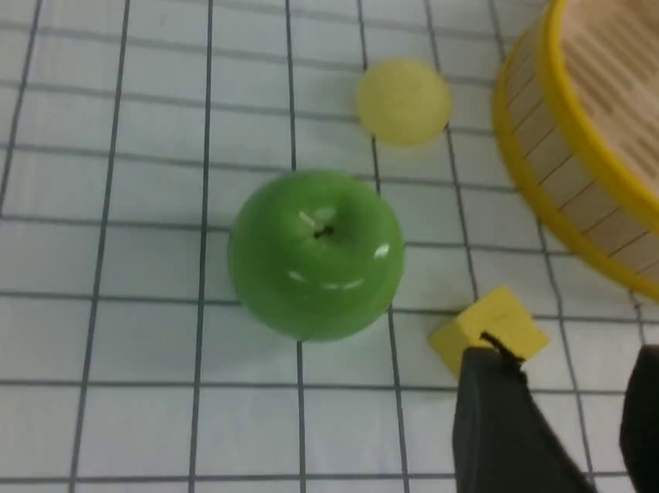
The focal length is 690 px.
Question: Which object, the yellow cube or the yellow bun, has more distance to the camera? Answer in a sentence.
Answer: In terms of distance to the camera, between the yellow cube and the yellow bun the larger belongs to the yellow bun.

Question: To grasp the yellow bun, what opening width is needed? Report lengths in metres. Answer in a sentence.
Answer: From the image, the width of the yellow bun is estimated at 0.053 m.

